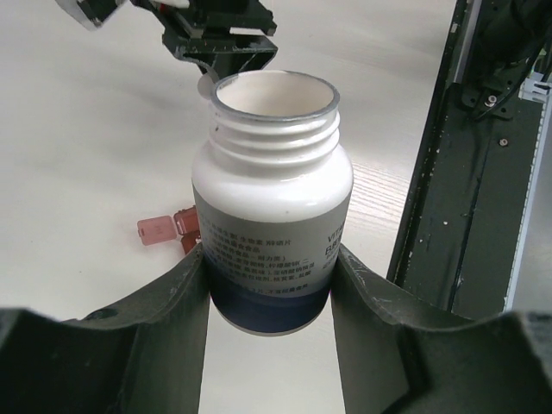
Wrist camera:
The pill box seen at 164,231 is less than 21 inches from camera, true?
Yes.
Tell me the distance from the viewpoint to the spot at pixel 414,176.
Somewhere near 16.5 inches.
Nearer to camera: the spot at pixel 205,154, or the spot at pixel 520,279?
The closer one is the spot at pixel 205,154.
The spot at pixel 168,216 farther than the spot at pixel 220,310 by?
By about 9.6 inches.
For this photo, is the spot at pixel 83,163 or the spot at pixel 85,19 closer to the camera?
That's the spot at pixel 85,19.
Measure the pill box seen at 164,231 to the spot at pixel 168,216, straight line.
It comes to 0.7 inches.
